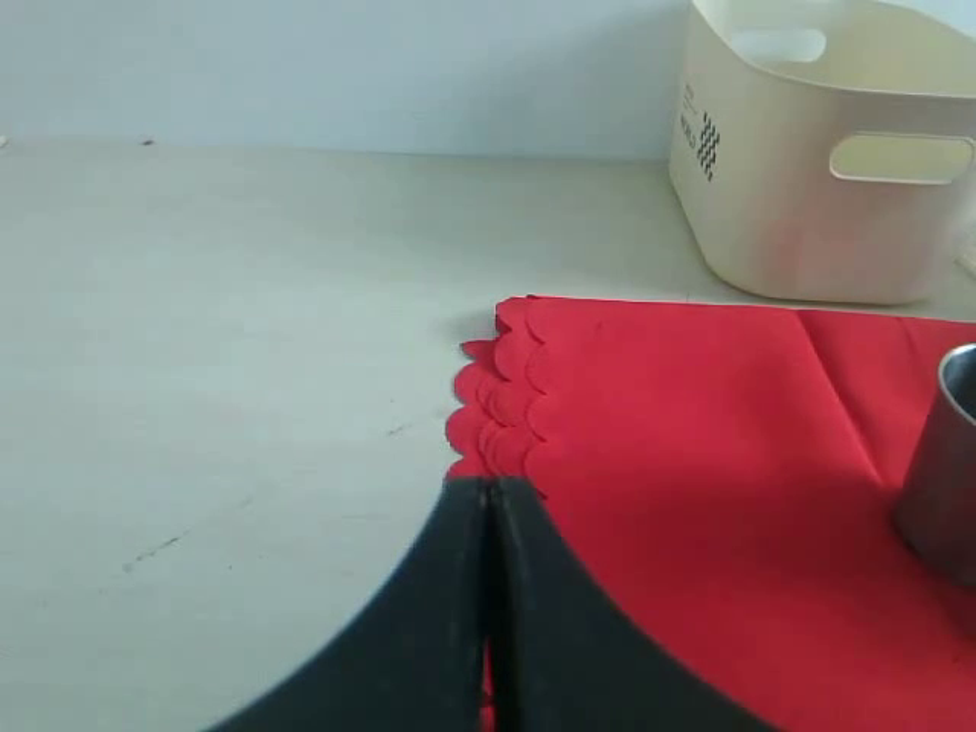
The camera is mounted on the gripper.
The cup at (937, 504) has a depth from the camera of three hundred ten millimetres.
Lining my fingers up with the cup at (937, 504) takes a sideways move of one hundred eighty-three millimetres to the right.
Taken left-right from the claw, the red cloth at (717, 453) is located one hundred ten millimetres to the right.
